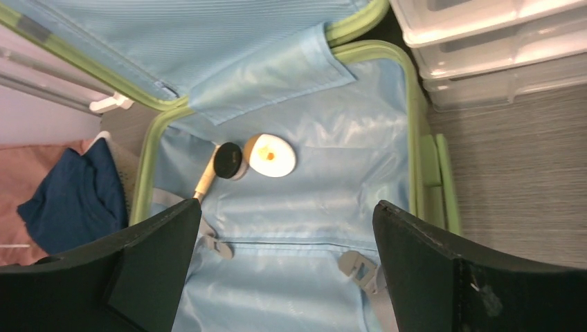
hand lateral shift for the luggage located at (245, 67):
5.0 cm to the left
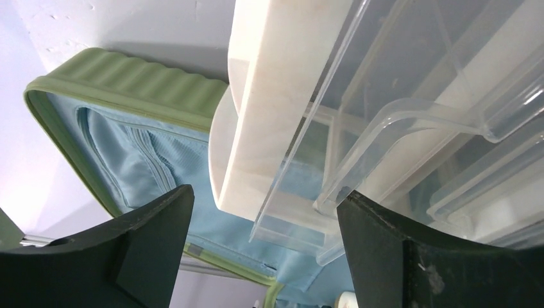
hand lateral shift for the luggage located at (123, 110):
15.7 cm to the left
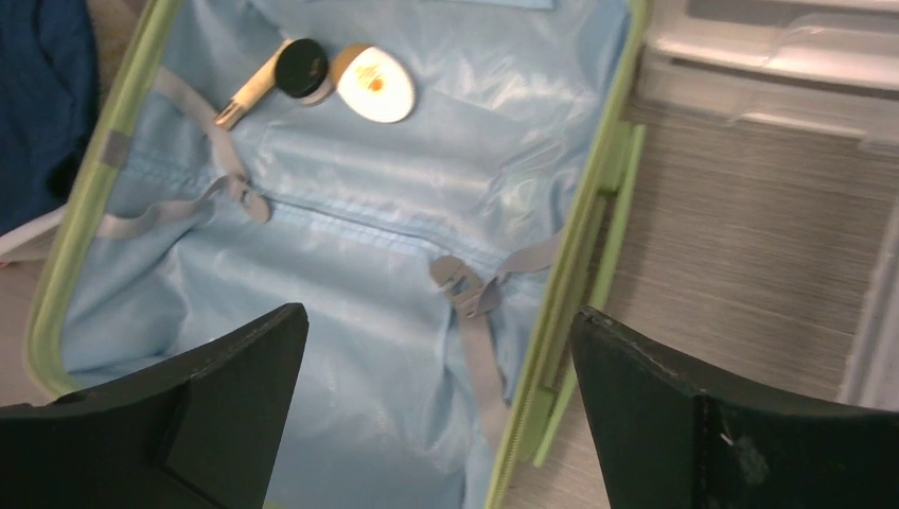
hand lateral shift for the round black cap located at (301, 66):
13.9 cm to the left
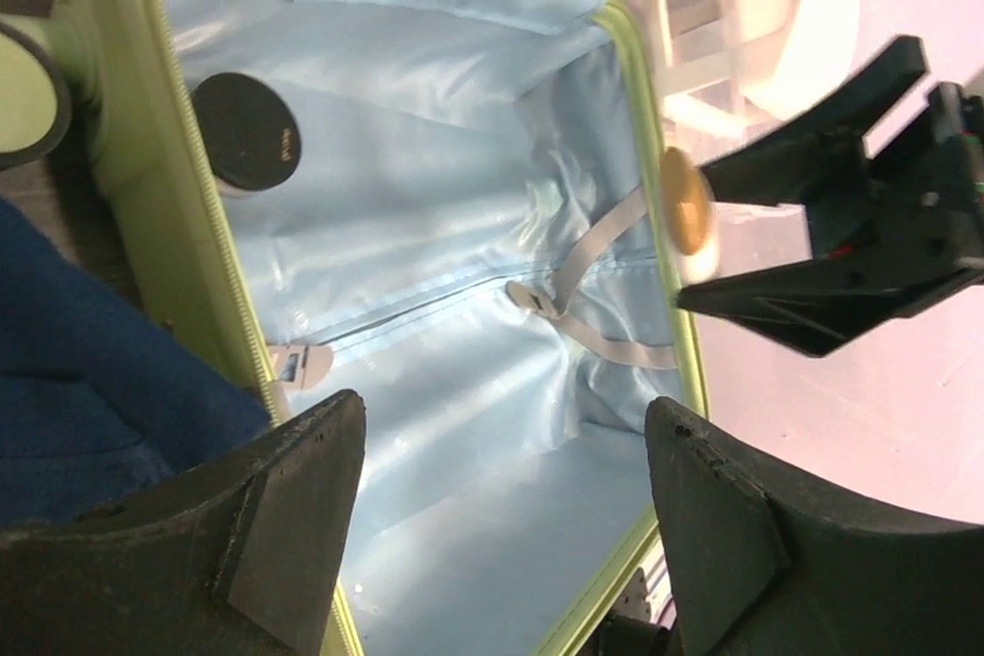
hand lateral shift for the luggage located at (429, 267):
5.9 cm to the left
